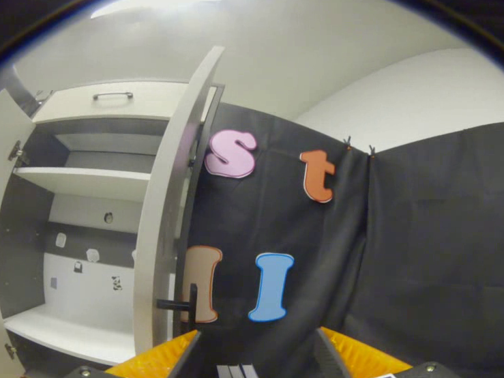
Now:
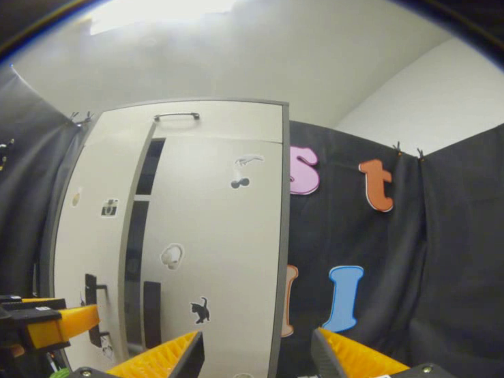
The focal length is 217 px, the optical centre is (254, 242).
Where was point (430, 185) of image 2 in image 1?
[376, 182]
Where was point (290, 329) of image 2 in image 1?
[214, 315]
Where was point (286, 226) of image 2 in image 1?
[190, 202]
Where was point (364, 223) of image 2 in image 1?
[298, 212]
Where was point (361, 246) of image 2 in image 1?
[292, 235]
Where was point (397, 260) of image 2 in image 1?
[332, 252]
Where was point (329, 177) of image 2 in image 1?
[266, 163]
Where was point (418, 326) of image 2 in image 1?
[354, 322]
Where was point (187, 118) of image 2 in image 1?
[122, 97]
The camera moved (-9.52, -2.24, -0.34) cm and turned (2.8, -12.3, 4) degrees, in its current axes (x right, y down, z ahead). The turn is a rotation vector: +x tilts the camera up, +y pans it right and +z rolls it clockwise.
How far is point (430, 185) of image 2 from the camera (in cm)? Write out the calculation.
Same point in image 1: (376, 182)
Lens distortion: too large to triangulate
Depth by eye ≈ 67.0 cm
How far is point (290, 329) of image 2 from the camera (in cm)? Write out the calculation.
Same point in image 1: (214, 315)
Lens distortion: too large to triangulate
Depth by eye ≈ 74.0 cm
